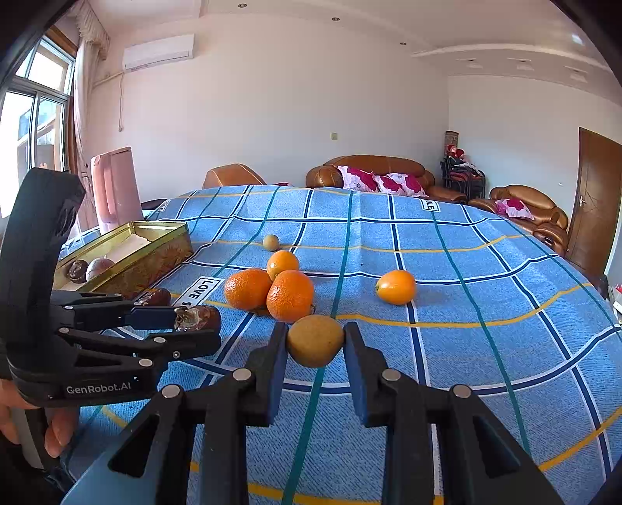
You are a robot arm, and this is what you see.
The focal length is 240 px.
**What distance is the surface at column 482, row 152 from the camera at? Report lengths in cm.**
294

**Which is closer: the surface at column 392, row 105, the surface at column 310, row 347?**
surface at column 310, row 347

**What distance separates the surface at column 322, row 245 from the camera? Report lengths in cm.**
36

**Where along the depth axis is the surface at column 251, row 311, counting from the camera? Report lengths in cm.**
23

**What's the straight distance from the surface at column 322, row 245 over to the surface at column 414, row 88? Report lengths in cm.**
410

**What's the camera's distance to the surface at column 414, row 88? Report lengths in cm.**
280

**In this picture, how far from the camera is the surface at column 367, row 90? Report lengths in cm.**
256

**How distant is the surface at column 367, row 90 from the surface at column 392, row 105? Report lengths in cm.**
49

